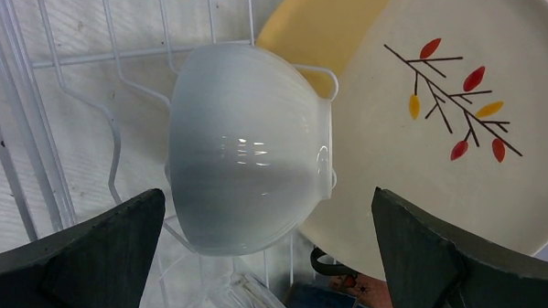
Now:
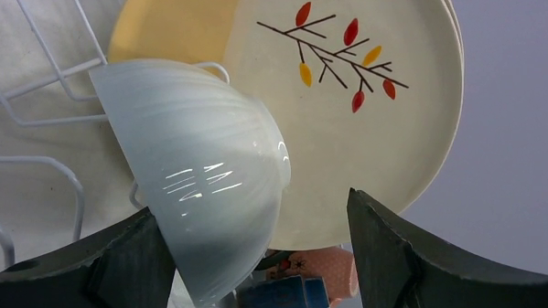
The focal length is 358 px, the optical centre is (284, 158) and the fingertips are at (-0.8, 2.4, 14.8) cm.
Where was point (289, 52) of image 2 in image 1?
[405, 80]
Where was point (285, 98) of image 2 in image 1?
[388, 122]
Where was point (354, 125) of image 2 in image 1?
[447, 174]
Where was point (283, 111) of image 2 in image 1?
[381, 134]
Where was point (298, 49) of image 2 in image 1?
[414, 81]
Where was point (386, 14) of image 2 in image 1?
[518, 71]
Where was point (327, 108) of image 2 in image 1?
[425, 146]
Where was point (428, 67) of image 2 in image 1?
out of view
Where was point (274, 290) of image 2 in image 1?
[325, 297]
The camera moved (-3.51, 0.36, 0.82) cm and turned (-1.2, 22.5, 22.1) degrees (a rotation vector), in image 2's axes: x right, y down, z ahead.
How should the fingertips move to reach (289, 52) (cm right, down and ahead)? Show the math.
Match in image 1: (405, 80)
Lens distortion: small
Without the rotation = (405, 80) rotated by (1.2, -22.5, -22.1) degrees = (226, 63)
Disparity in x = 226 - 289 = -63 px
Pixels from centre = 226 - 284 = -58 px
Depth = (focal length * move right - pixels from centre * move ahead) / disparity = (358 * (-3.51) - (-58) * 0.82) / (-63) = (-1256.58 - (-47.56)) / (-63) = -1209.02 / (-63) = 19.2 cm
Right of the camera = (x - centre x) * depth / focal length = (289 - 284) * 19.2 / 358 = 0.3 cm
Down from the camera = (y - centre y) * depth / focal length = (52 - 158) * 19.2 / 358 = -5.7 cm
Offset = (right, down, depth) - fingertips = (0.3, -5.7, 19.2) - (-0.8, 2.4, 14.8) = (1.1, -8.1, 4.4) cm
Between the fingers? no
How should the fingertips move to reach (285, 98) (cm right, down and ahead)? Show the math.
Match in image 1: (388, 122)
Lens distortion: small
Without the rotation = (388, 122) rotated by (1.2, -22.5, -22.1) degrees = (226, 107)
Disparity in x = 226 - 285 = -59 px
Pixels from centre = 226 - 284 = -58 px
Depth = (focal length * move right - pixels from centre * move ahead) / disparity = (358 * (-3.51) - (-58) * 0.82) / (-59) = (-1256.58 - (-47.56)) / (-59) = -1209.02 / (-59) = 20.5 cm
Right of the camera = (x - centre x) * depth / focal length = (285 - 284) * 20.5 / 358 = 0.1 cm
Down from the camera = (y - centre y) * depth / focal length = (98 - 158) * 20.5 / 358 = -3.4 cm
Offset = (right, down, depth) - fingertips = (0.1, -3.4, 20.5) - (-0.8, 2.4, 14.8) = (0.9, -5.8, 5.7) cm
Between the fingers? no
